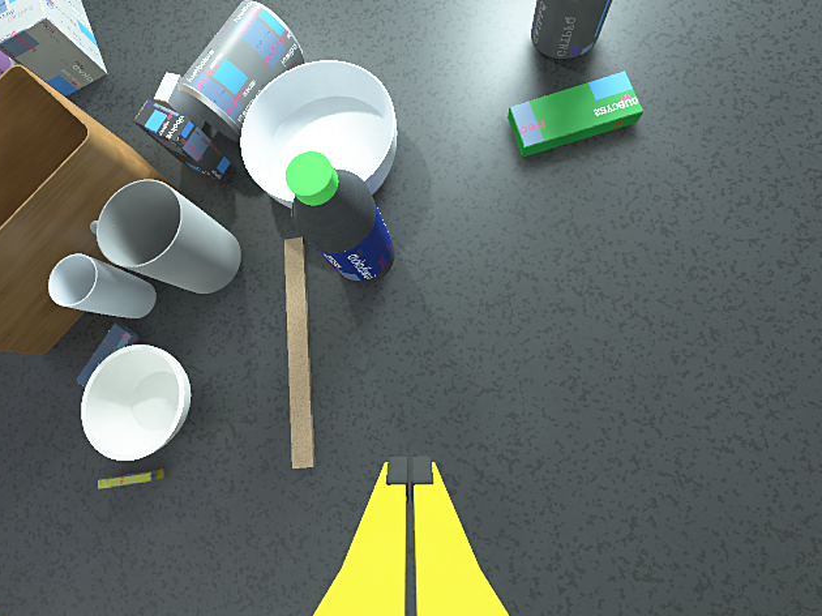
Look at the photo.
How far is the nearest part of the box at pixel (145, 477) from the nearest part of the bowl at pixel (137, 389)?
0.7 in.
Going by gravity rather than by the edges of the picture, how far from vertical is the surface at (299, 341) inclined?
90 deg.
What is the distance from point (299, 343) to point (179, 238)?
5.2 in.
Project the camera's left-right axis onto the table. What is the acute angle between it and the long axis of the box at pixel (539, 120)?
14 deg.
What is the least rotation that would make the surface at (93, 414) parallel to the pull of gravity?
16 deg.
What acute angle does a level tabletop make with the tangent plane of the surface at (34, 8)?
1 deg.
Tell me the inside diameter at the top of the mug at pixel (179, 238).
2.9 in.
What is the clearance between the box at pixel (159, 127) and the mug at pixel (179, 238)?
2.0 in.
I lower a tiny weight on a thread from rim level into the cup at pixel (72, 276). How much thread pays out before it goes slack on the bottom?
2.6 in.
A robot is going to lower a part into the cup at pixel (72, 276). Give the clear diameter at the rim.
1.7 in.
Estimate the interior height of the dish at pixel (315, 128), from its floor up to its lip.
1.5 in.
